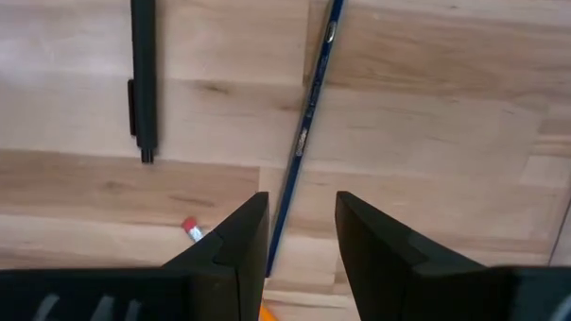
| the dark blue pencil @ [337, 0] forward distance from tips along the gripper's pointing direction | 5.1 centimetres. |
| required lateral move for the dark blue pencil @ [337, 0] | Right. |
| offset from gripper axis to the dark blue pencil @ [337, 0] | Right: 1.6 centimetres / up: 7.1 centimetres. |
